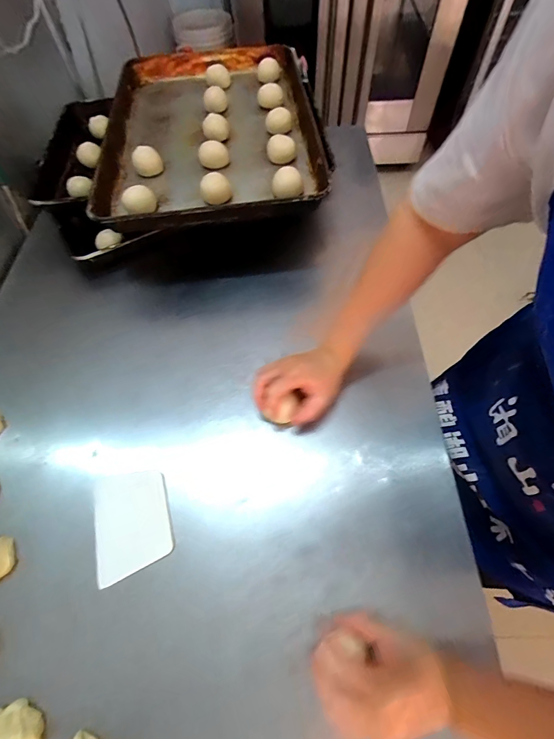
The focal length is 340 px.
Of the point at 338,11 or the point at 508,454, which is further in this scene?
the point at 338,11

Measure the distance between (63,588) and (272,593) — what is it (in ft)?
0.867

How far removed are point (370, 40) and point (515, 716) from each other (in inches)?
87.60

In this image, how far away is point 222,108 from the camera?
77.6cm

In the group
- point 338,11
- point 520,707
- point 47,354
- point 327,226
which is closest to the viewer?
point 520,707

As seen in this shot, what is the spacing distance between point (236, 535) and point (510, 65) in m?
0.518

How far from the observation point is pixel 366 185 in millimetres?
1021

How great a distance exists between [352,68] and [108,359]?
1.928 meters

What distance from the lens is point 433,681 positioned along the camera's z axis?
0.311 meters

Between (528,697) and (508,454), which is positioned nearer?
(528,697)

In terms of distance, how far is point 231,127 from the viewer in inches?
28.46

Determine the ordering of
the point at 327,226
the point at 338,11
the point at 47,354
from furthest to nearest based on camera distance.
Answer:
the point at 338,11
the point at 327,226
the point at 47,354

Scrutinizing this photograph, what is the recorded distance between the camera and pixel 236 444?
0.509 metres

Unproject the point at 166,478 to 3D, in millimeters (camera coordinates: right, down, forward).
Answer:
(-159, 156, 490)

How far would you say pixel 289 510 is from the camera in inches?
17.94

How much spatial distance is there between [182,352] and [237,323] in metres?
0.111

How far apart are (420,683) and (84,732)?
344 mm

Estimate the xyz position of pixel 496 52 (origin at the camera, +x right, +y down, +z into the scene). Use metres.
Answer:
(1.063, -1.534, 1.651)

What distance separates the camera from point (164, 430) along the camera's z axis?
1.716 feet

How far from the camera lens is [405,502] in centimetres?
46.0

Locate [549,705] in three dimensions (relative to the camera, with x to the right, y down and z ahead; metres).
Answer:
(0.224, 0.276, 0.280)

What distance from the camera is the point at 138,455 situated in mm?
520
